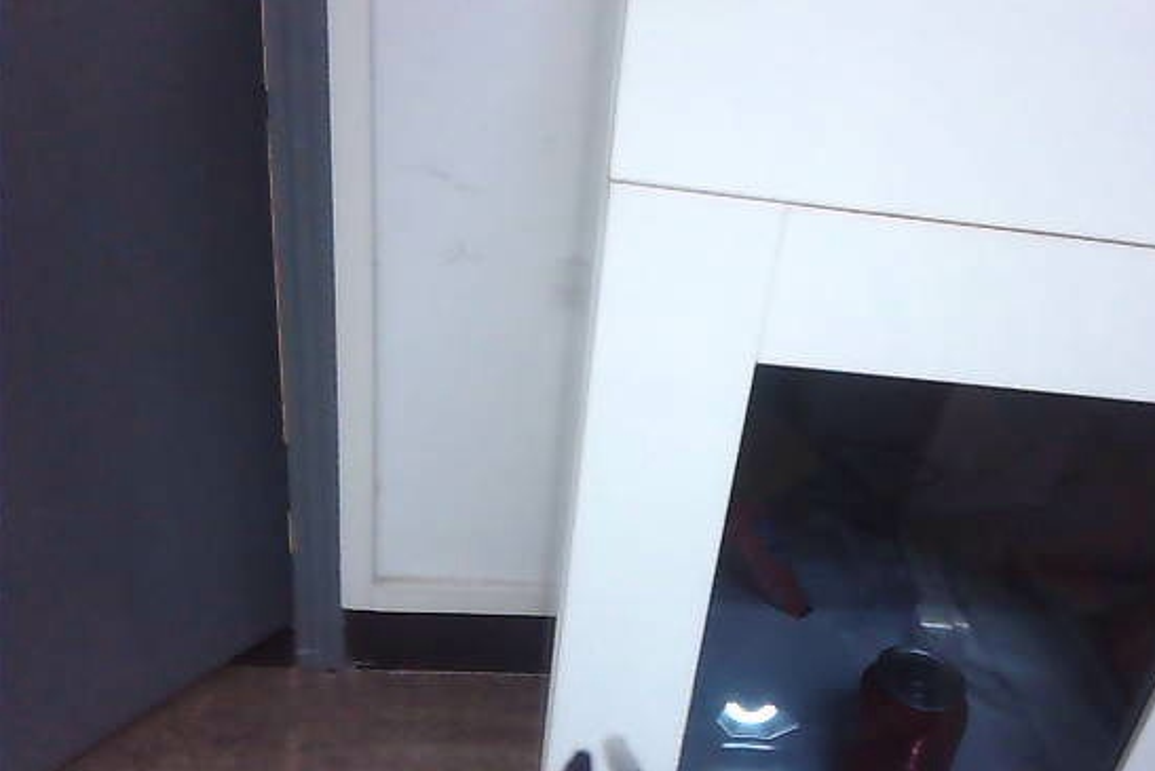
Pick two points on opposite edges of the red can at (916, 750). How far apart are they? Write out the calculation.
Real span ≈ 5.9 cm
Opposite edges: (858, 735), (953, 760)
Apparent span = √((953 − 858)² + (760 − 735)²) = 98 px
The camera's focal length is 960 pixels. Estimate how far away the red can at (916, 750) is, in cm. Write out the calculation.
Distance from the camera = focal length × real span / apparent span = 960 × 5.9 / 98 = 57.8 cm
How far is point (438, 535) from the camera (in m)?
1.254
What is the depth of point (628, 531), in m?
0.441
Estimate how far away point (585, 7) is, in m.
0.959
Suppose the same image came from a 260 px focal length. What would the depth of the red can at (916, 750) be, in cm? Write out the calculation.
Distance from the camera = focal length × real span / apparent span = 260 × 5.9 / 98 = 15.7 cm
